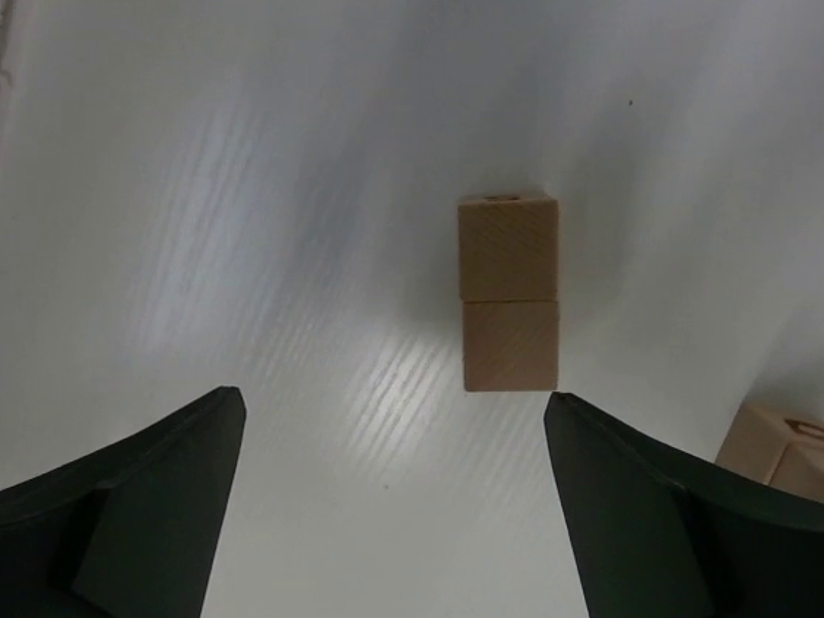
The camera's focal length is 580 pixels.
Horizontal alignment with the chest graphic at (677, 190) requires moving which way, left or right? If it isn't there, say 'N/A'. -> N/A
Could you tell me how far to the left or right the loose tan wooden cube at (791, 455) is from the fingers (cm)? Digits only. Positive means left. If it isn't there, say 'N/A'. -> -12.4
